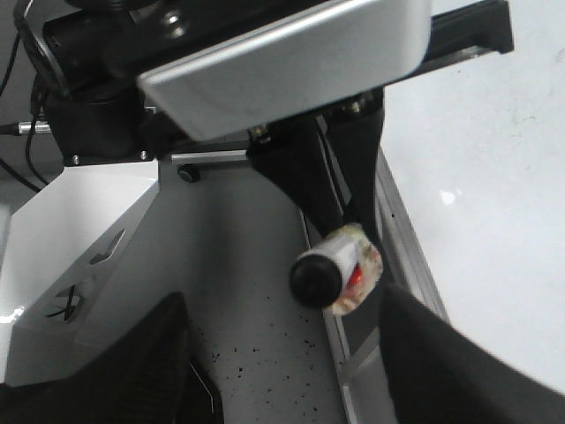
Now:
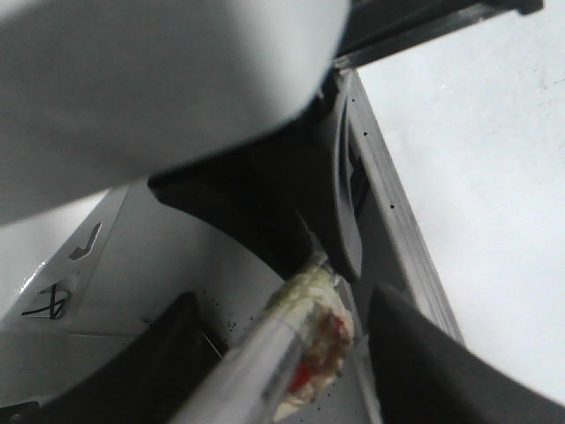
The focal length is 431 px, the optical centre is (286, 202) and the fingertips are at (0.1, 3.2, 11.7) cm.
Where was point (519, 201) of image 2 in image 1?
[496, 210]
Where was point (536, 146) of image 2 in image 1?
[509, 167]
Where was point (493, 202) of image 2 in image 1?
[475, 211]
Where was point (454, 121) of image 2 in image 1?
[445, 147]
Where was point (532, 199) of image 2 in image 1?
[506, 208]
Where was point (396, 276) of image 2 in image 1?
[397, 272]
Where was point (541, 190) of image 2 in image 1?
[513, 201]
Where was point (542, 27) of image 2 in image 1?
[514, 78]
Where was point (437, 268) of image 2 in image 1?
[429, 266]
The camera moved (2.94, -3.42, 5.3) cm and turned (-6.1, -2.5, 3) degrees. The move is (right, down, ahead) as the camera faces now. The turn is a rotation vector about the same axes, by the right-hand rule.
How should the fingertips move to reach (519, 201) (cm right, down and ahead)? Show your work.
Same point in image 1: (496, 210)
Lens distortion: small
Without the rotation = (496, 210) rotated by (6.1, 2.5, -3) degrees = (520, 152)
Shift in y = 152 - 201 = -49 px
Pixels from centre = 152 - 202 = -50 px
Depth = (focal length · move down - pixels from centre · move ahead) / shift = (431 · (-3.42) - (-50) · 5.3) / (-49) = (-1474.02 - (-265)) / (-49) = -1209.02 / (-49) = 24.7 cm
Right of the camera ≈ 13.2 cm
Down from the camera ≈ 0.0 cm
From the fingertips = (right, down, depth) - fingertips = (13.2, 0.0, 24.7) - (0.1, 3.2, 11.7) = (13.1, -3.2, 13.0) cm
Between the fingers? no
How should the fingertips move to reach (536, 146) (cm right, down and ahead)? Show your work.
Same point in image 1: (509, 167)
Lens distortion: small
Without the rotation = (509, 167) rotated by (6.1, 2.5, -3) degrees = (534, 106)
Shift in y = 106 - 146 = -40 px
Pixels from centre = 106 - 202 = -96 px
Depth = (focal length · move down - pixels from centre · move ahead) / shift = (431 · (-3.42) - (-96) · 5.3) / (-40) = (-1474.02 - (-508.8)) / (-40) = -965.22 / (-40) = 24.1 cm
Right of the camera = (x - centre x) · depth / focal length = (536 - 286) · 24.1 / 431 = 14.0 cm
Down from the camera = (y - centre y) · depth / focal length = (146 - 202) · 24.1 / 431 = -3.1 cm
From the fingertips = (right, down, depth) - fingertips = (14.0, -3.1, 24.1) - (0.1, 3.2, 11.7) = (13.9, -6.3, 12.4) cm
Between the fingers? no
